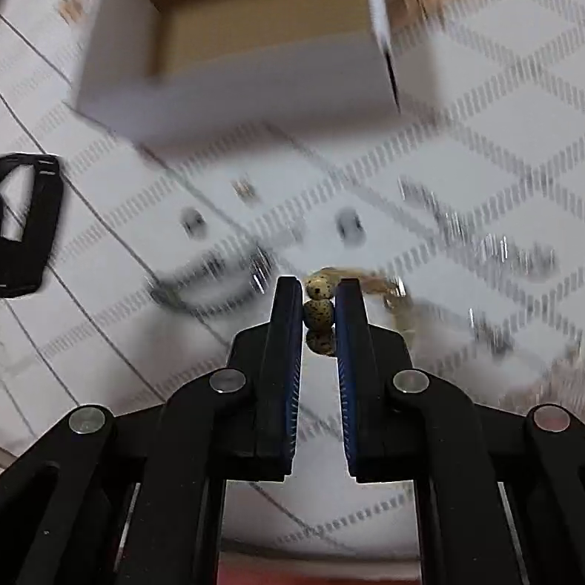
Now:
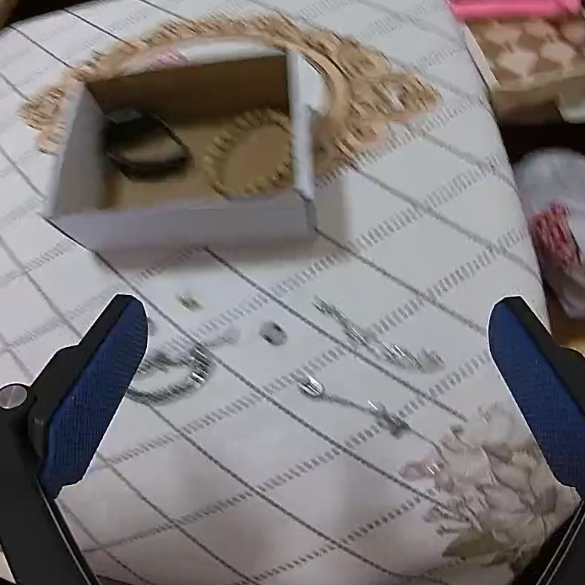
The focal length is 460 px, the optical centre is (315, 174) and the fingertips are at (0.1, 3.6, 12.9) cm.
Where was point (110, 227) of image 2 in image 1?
[152, 107]
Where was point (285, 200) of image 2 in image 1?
[360, 51]
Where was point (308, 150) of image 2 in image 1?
out of view
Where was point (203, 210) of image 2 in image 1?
[255, 70]
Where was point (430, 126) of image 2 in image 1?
out of view
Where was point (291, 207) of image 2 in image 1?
[367, 61]
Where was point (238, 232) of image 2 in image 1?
[305, 101]
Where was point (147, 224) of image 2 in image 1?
[195, 99]
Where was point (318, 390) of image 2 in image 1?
[404, 299]
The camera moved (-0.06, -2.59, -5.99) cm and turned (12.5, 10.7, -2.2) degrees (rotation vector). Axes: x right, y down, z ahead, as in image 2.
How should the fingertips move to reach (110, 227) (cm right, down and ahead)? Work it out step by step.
Match in image 1: (152, 107)
Lens distortion: too large to triangulate
Depth ~ 28.5 cm
Right of the camera ~ -13.8 cm
Down from the camera ~ 3.5 cm
From the fingertips = (right, down, depth) - fingertips = (-13.8, 3.5, 28.5) - (0.1, 3.6, 12.9) = (-13.9, -0.1, 15.6) cm
Would the fingertips close on that exact spot? no
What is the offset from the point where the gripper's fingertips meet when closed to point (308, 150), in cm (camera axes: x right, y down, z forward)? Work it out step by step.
Match in image 1: out of view, so can't triangulate
Depth ~ 28.1 cm
Right of the camera = (x - centre x) * depth / focal length = (308 - 315) * 28.1 / 460 = -0.4 cm
Down from the camera = (y - centre y) * depth / focal length = (150 - 174) * 28.1 / 460 = -1.5 cm
From the fingertips = (right, down, depth) - fingertips = (-0.4, -1.5, 28.1) - (0.1, 3.6, 12.9) = (-0.5, -5.1, 15.2) cm
Would the fingertips close on that exact spot? no
